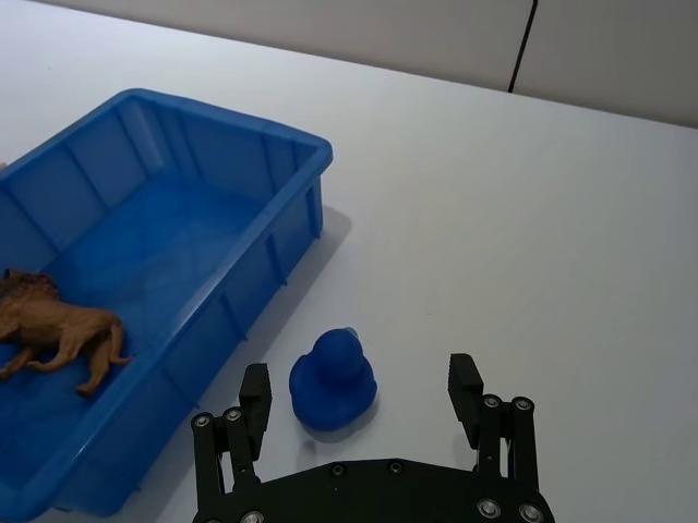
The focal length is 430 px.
In this image, is the small blue duck toy narrower than 0.033 metres? Return a boolean.
false

From the box at x=274, y=143, how far is the small blue duck toy at x=333, y=376?
Measured point to point, the box and the small blue duck toy are 0.168 metres apart.

